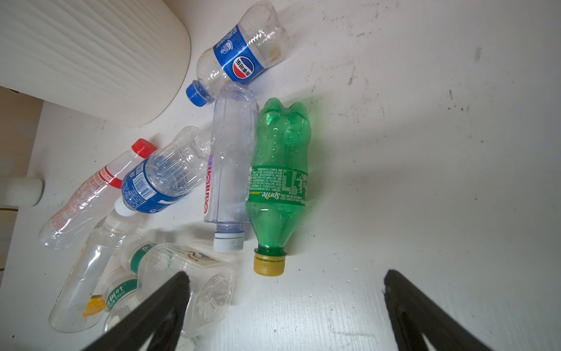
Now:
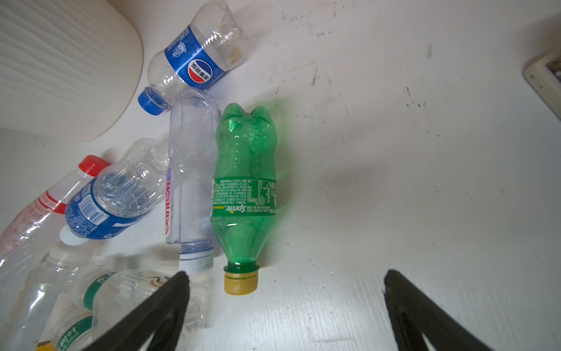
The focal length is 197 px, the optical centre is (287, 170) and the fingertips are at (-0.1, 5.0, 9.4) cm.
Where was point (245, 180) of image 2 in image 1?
[281, 169]
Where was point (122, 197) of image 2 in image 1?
[169, 177]
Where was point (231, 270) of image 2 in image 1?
[261, 252]
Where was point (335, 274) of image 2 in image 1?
[360, 270]
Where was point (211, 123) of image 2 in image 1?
[250, 116]
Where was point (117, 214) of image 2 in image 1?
[163, 192]
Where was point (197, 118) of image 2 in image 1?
[237, 111]
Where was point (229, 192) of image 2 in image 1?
[265, 179]
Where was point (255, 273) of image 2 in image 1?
[282, 258]
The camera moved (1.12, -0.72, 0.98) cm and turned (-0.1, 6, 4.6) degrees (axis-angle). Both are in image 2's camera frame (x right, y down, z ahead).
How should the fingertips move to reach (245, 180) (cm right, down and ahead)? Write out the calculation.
Same point in image 1: (281, 169)
Lens distortion: small
With the camera's turn undone = (281, 169) rotated by (0.1, -6, -4.6) degrees = (260, 170)
Shift in x = 260 - 245 = 15 px
Pixels from centre = 260 - 287 = -27 px
Depth = (focal length * move right - pixels from centre * move ahead) / shift = (197 * 1.12 - (-27) * 0.98) / 15 = (220.64 - (-26.46)) / 15 = 247.1 / 15 = 16.5 cm
Right of the camera = (x - centre x) * depth / focal length = (245 - 287) * 16.5 / 197 = -3.5 cm
Down from the camera = (y - centre y) * depth / focal length = (180 - 170) * 16.5 / 197 = 0.8 cm
From the fingertips = (right, down, depth) - fingertips = (-3.5, 0.8, 16.5) - (-0.1, 5.0, 9.4) = (-3.4, -4.2, 7.1) cm
If I closed now, would that point be between the fingertips? no
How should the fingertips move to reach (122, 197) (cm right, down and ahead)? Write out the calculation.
Same point in image 1: (169, 177)
Lens distortion: small
With the camera's turn undone = (169, 177) rotated by (0.1, -6, -4.6) degrees = (140, 188)
Shift in x = 140 - 122 = 18 px
Pixels from centre = 140 - 287 = -147 px
Depth = (focal length * move right - pixels from centre * move ahead) / shift = (197 * 1.12 - (-147) * 0.98) / 18 = (220.64 - (-144.06)) / 18 = 364.7 / 18 = 20.3 cm
Right of the camera = (x - centre x) * depth / focal length = (122 - 287) * 20.3 / 197 = -17.0 cm
Down from the camera = (y - centre y) * depth / focal length = (197 - 170) * 20.3 / 197 = 2.8 cm
From the fingertips = (right, down, depth) - fingertips = (-17.0, 2.8, 20.3) - (-0.1, 5.0, 9.4) = (-16.9, -2.2, 10.9) cm
If I closed now, would that point be between the fingertips? no
